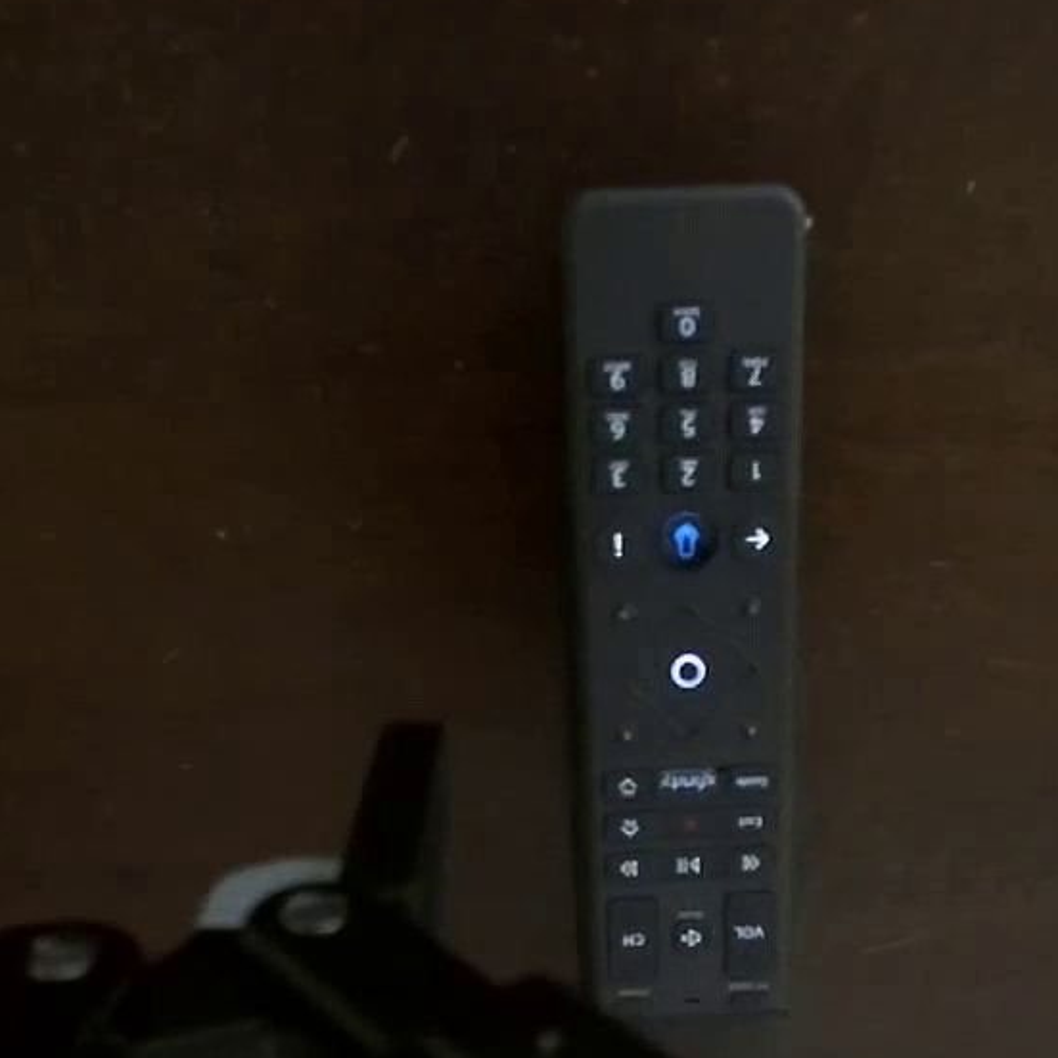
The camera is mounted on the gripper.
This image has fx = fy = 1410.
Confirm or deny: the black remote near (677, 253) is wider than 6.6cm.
No.
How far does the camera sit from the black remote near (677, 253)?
About 26.1cm.
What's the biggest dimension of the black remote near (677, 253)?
About 16.8cm.
